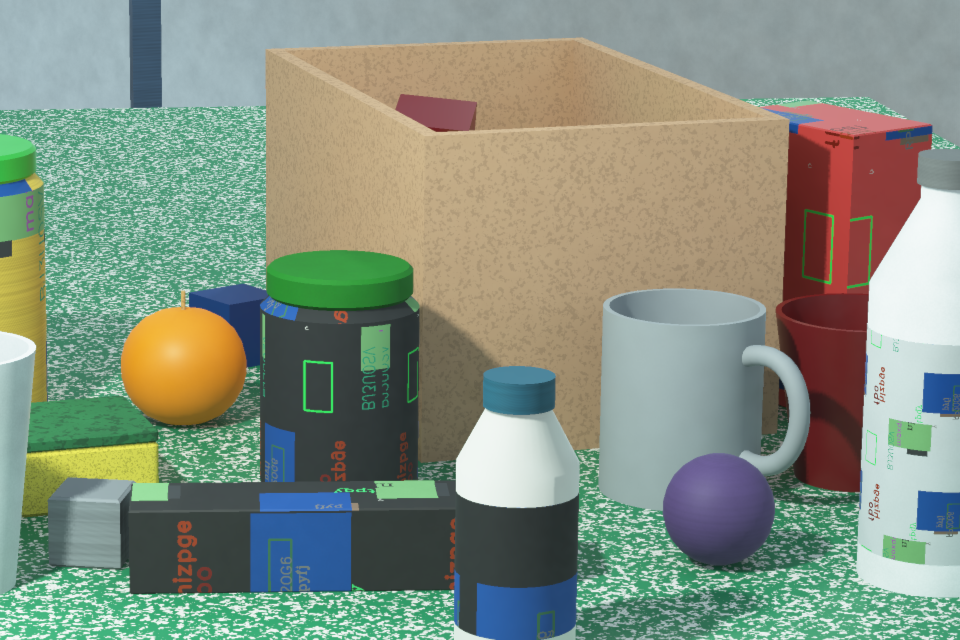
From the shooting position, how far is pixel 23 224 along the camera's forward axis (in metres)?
1.58

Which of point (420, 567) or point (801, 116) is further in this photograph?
point (801, 116)

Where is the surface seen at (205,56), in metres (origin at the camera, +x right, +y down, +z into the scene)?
(-0.593, -0.569, 6.631)

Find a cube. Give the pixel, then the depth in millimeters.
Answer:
[89,523], 1393 millimeters

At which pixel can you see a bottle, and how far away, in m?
[516,515], 1.255 m

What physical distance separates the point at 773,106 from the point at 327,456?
15.13 inches

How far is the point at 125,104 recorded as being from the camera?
682.1 centimetres

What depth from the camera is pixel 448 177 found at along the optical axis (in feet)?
5.07

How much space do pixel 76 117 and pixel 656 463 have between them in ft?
3.83

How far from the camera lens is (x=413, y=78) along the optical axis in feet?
6.02

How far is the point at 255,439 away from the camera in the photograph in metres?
1.61

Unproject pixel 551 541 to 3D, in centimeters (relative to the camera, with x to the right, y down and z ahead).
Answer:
(2.9, 9.1, 126.2)

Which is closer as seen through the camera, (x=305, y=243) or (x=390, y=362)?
(x=390, y=362)

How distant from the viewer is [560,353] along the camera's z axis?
62.48 inches

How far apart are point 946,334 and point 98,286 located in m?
0.75

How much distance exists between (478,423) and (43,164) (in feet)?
3.76

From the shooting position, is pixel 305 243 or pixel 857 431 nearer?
pixel 857 431

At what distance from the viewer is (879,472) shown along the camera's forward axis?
1.38 metres

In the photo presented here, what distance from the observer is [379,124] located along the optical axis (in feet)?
5.27
